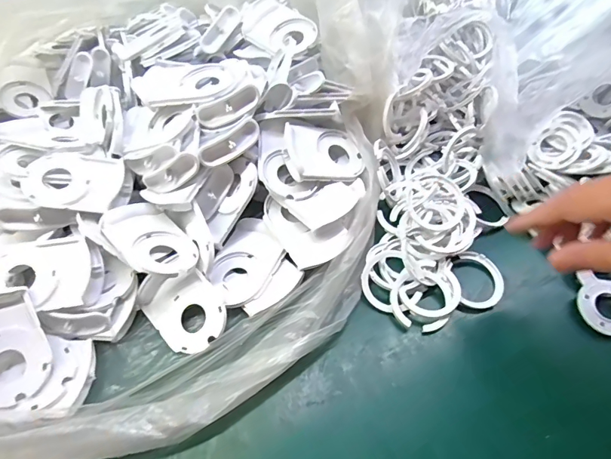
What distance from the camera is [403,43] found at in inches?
16.30

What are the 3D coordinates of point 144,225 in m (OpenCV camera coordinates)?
(-0.139, -0.004, 0.363)

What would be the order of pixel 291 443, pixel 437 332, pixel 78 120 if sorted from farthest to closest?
pixel 78 120, pixel 437 332, pixel 291 443

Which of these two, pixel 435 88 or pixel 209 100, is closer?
pixel 209 100

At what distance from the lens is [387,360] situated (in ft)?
1.08

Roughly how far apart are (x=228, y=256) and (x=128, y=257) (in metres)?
0.09

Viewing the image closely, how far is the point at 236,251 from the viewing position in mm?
381

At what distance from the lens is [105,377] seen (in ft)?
1.10

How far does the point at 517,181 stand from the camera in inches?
15.22

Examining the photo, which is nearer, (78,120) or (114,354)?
(114,354)

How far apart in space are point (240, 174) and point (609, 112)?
1.294 ft

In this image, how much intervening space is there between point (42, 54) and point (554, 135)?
22.93 inches

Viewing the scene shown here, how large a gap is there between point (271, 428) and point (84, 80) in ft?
1.41

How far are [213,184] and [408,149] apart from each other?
0.20 meters

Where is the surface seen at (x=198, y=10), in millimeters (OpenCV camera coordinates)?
(-147, -299, 575)

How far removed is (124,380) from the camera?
334 mm

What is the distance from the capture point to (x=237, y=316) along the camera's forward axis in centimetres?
35.0

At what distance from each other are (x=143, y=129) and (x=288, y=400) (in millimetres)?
271

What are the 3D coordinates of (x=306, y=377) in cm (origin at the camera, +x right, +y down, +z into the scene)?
(0.1, 11.4, 32.5)

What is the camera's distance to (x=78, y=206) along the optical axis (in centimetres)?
35.6

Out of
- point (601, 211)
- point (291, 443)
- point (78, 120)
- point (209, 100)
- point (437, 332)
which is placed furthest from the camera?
point (78, 120)

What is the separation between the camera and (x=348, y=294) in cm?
35.1
